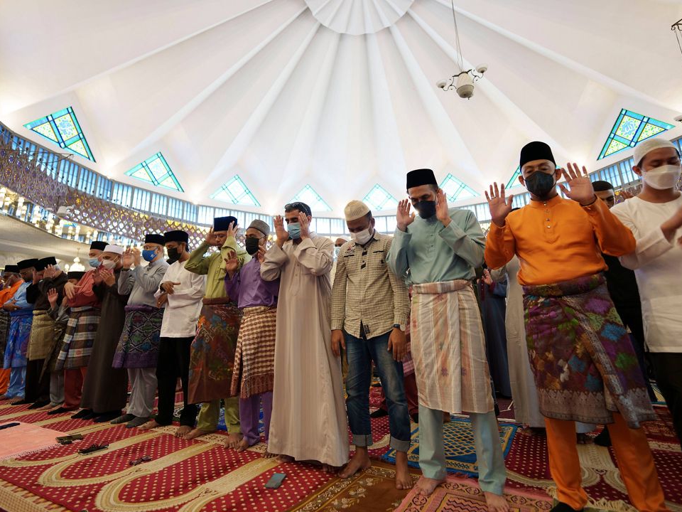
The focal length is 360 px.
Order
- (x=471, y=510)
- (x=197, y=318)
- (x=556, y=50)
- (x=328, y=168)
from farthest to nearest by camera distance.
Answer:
1. (x=328, y=168)
2. (x=556, y=50)
3. (x=197, y=318)
4. (x=471, y=510)

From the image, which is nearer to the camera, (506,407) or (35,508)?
(35,508)

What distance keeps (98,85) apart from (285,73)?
711cm

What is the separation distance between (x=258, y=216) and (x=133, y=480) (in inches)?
694

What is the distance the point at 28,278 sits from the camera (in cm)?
413

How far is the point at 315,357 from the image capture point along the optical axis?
7.00ft

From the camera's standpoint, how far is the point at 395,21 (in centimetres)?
1443

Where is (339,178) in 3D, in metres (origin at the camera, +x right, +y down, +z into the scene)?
(-0.08, -4.33, 20.17)

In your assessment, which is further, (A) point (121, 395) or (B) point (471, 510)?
(A) point (121, 395)

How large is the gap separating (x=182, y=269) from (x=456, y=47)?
14685 mm

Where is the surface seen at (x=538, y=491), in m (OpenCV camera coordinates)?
(0.86, 1.02, 1.57)

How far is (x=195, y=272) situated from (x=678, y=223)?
2769 mm

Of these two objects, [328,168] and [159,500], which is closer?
[159,500]

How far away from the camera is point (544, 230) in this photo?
153 centimetres

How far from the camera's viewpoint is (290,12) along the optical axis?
1386 cm

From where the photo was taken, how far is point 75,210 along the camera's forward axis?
1022 cm

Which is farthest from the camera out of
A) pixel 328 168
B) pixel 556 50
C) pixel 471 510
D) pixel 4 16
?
pixel 328 168

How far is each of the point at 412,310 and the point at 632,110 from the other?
15.5 metres

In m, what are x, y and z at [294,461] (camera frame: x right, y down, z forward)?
(-0.27, 1.19, 2.09)

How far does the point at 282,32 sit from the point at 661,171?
53.2 ft

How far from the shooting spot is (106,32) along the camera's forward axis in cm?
1154

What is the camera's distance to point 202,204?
17263mm

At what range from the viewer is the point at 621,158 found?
1305 centimetres
